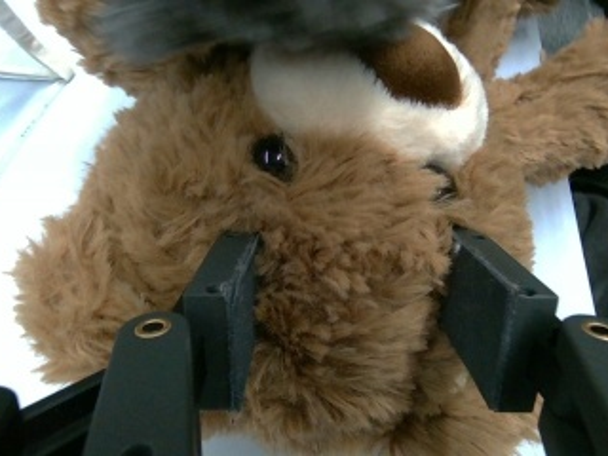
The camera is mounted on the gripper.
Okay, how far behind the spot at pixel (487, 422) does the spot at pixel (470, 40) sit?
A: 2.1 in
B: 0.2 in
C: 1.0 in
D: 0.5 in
A

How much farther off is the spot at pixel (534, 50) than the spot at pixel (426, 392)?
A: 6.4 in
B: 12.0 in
A

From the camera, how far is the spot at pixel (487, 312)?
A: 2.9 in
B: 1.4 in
A

